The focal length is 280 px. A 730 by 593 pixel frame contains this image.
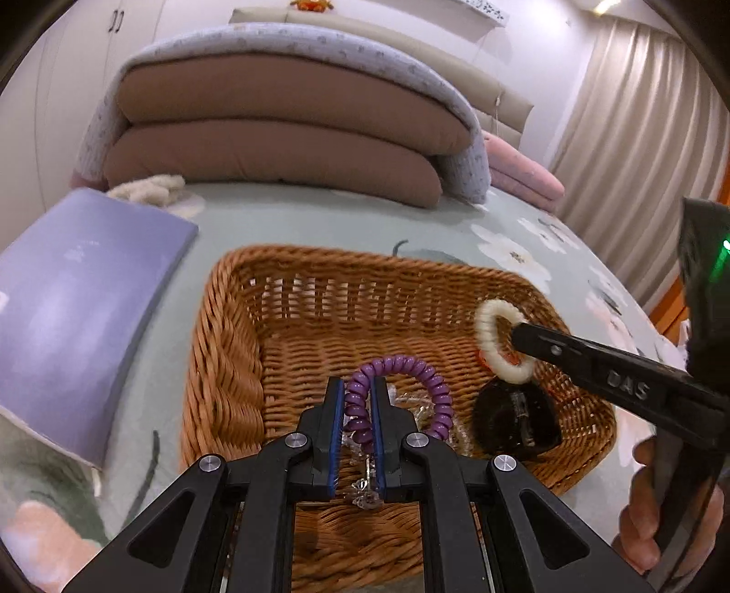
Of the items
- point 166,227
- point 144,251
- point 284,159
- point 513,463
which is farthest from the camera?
point 284,159

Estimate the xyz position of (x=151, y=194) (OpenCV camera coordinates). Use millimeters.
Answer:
(-246, -139, 244)

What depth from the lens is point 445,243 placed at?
0.421 m

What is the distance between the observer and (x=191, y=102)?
27.3 cm

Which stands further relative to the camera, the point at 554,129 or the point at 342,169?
the point at 554,129

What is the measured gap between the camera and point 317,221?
1.183 ft

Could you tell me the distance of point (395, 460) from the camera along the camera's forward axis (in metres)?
0.074

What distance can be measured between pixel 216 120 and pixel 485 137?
1.092 meters

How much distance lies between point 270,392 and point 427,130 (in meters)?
0.496

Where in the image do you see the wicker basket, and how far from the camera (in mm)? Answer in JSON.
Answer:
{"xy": [219, 364], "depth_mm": 117}

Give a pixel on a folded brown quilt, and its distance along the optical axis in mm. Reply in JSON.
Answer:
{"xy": [282, 137], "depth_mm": 361}

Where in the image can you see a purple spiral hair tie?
[402, 392]

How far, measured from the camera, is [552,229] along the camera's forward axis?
3.005ft

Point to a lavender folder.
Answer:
(77, 291)

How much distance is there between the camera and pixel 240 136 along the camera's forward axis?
1.105ft

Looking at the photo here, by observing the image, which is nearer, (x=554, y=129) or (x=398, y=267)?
(x=398, y=267)

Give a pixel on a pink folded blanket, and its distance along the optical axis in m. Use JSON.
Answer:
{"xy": [519, 174], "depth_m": 1.026}

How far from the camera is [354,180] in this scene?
44.2 centimetres

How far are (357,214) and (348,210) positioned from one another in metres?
0.015

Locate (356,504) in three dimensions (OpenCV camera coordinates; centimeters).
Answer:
(-0.2, 10.3, 12.6)

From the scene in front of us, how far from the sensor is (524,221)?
0.771 metres

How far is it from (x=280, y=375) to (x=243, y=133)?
372 mm
